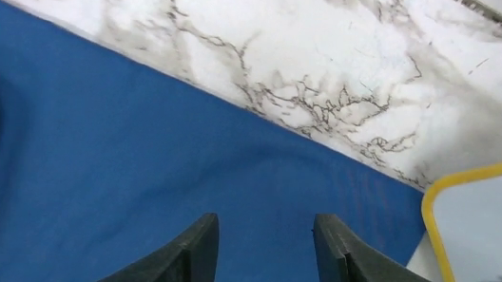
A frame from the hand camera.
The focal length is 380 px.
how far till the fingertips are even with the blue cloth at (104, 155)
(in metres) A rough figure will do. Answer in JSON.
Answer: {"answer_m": 0.07}
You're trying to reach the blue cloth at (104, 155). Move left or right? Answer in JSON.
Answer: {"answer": "left"}
